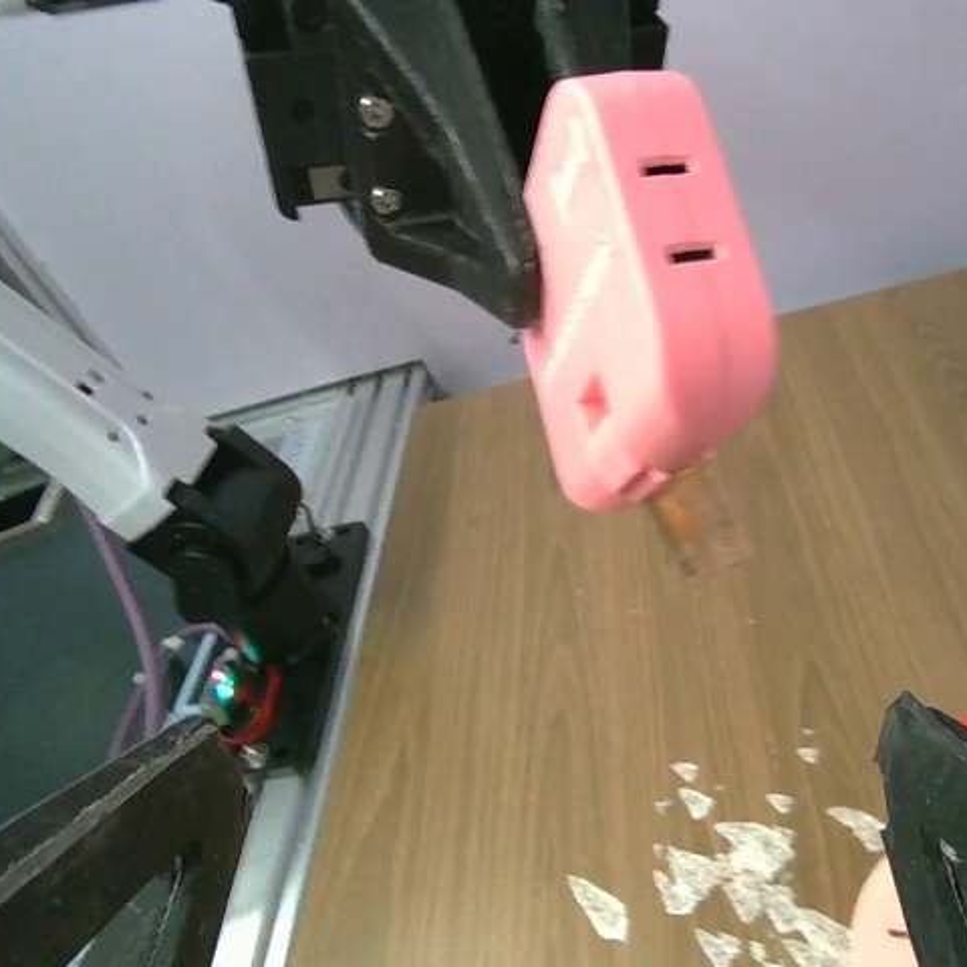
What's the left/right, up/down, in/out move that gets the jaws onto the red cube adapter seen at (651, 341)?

right: 1.1 centimeters, up: 4.5 centimeters, forward: 2.4 centimeters

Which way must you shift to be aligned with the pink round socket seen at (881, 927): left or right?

right

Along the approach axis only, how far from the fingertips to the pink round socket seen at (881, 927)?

11.2 centimeters

